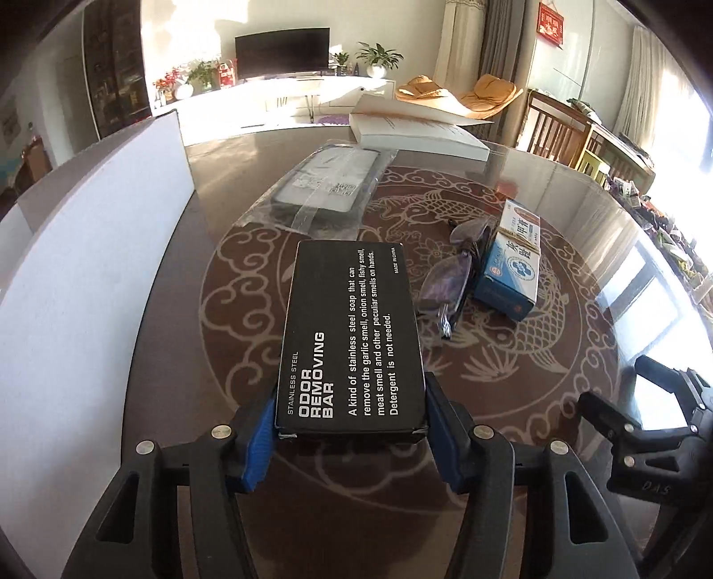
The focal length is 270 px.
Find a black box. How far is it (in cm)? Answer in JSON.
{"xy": [350, 364], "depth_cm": 10.7}
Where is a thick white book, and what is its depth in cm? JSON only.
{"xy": [379, 123], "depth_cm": 35.0}
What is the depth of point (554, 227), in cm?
25.6
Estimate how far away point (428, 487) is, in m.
0.11
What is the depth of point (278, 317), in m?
0.16
